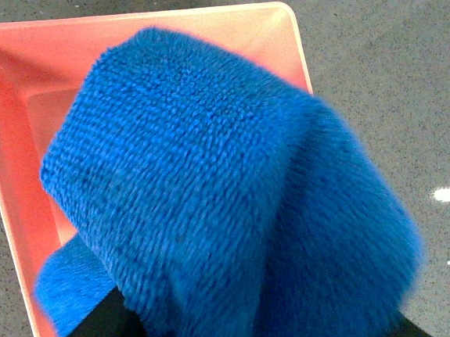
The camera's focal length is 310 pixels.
At which pixel can you see the open bin, and how far away, in centimetres? Don't guess: give 'null' if it isn't shown.
x=4, y=141, 22.4 cm
